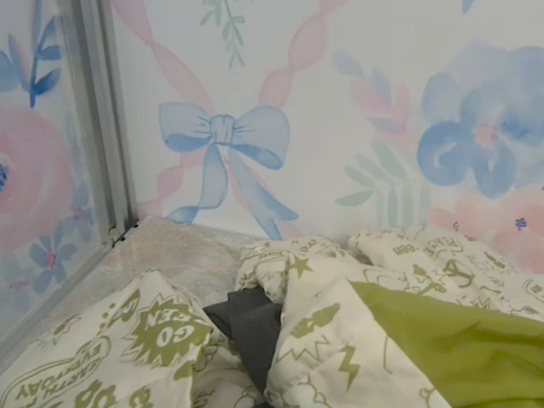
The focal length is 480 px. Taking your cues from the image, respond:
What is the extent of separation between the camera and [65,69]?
1.727 ft

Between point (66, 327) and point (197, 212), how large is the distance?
11.60 inches

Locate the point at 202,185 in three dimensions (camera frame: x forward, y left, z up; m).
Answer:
(0.579, 0.077, 0.015)

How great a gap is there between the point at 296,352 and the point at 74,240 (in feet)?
1.368

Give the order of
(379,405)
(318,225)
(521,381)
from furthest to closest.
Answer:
(318,225), (521,381), (379,405)

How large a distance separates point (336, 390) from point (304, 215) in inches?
14.08

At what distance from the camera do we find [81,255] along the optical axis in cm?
57.0

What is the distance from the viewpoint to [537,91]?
44.5 cm

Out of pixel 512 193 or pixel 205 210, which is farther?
pixel 205 210

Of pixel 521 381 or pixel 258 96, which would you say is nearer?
pixel 521 381

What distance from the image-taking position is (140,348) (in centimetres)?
23.8

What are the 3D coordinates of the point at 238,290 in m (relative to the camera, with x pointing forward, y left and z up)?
(0.396, 0.027, -0.069)

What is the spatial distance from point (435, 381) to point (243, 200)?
372 mm

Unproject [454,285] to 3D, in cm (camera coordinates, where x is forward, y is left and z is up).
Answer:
(38.0, -15.2, -6.3)

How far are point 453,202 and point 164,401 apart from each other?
40.2 cm

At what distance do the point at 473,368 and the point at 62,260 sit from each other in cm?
44.7

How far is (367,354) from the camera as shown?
0.199m

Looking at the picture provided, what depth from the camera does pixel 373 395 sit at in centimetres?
20.1

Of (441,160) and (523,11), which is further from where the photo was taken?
(441,160)

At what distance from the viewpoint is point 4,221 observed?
46.3cm

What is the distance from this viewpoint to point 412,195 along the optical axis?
0.512 m

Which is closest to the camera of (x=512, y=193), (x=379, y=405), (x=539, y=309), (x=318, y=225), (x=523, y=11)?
(x=379, y=405)

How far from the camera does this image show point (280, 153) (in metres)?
0.538
